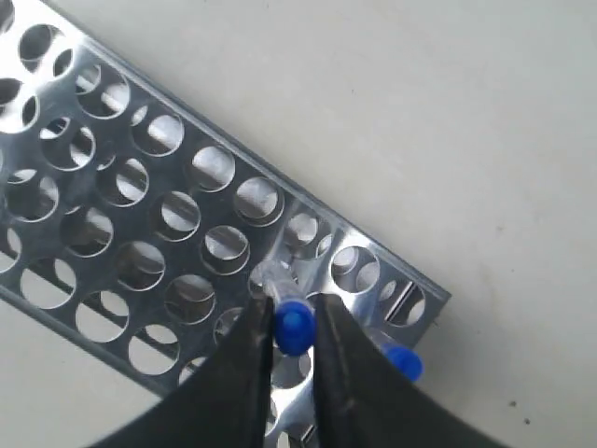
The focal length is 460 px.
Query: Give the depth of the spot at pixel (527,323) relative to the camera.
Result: 0.306 m
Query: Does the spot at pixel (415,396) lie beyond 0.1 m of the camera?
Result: no
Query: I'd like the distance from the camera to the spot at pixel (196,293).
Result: 0.203 m
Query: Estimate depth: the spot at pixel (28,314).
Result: 0.191 m
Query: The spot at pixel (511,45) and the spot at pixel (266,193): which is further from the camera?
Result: the spot at pixel (511,45)
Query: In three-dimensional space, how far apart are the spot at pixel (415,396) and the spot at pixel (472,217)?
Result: 0.243 m
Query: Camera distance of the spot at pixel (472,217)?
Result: 0.296 m
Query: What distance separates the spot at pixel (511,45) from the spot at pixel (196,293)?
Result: 0.242 m
